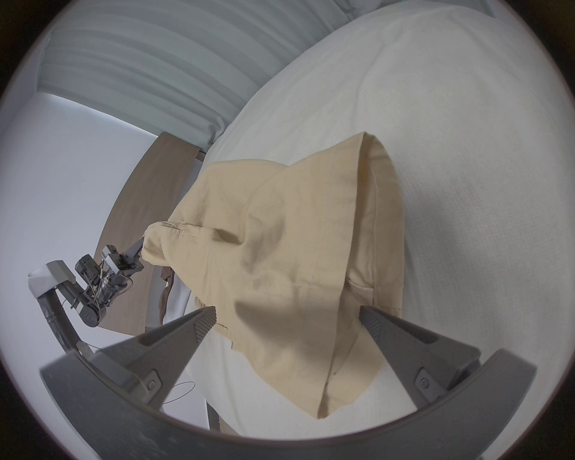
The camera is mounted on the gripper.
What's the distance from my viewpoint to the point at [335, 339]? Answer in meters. 0.081 metres
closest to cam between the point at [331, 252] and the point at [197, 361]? the point at [331, 252]
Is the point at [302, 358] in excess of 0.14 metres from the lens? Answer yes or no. no
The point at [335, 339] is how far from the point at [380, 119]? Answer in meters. 0.195 metres
